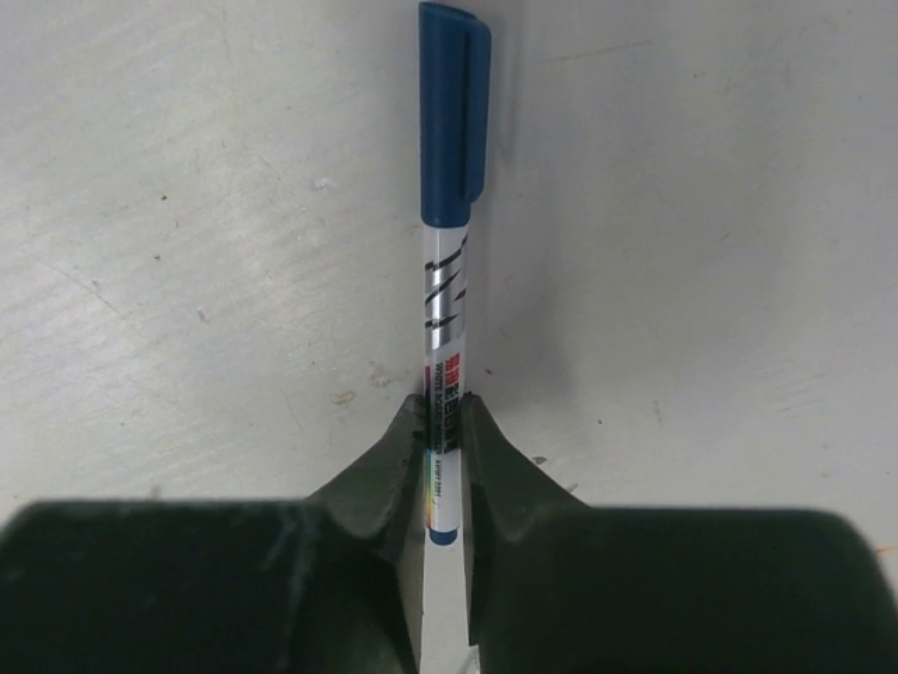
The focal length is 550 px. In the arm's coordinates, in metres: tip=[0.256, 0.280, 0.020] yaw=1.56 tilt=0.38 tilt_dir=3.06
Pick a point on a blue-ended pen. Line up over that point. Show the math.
Blue-ended pen: pixel (453, 49)
Where the gripper would land: (445, 401)
Error right in the picture ≈ 0.002 m
Error up in the picture ≈ 0.086 m
Picture right, in the arm's axes = (cos(yaw), sin(yaw)) = (cos(1.56), sin(1.56)) = (0.011, 1.000)
Picture up, in the arm's axes = (-sin(yaw), cos(yaw)) = (-1.000, 0.011)
Move = error right × picture right + error up × picture up = 0.002 × (0.011, 1.000) + 0.086 × (-1.000, 0.011) = (-0.086, 0.003) m
New position = tip + move = (0.256, 0.280) + (-0.086, 0.003) = (0.170, 0.283) m
Length of the move = √((-0.086)² + 0.003²) = 0.086 m
Lined up already (within 0.02 m)? 0.086 ≥ 0.02, so no
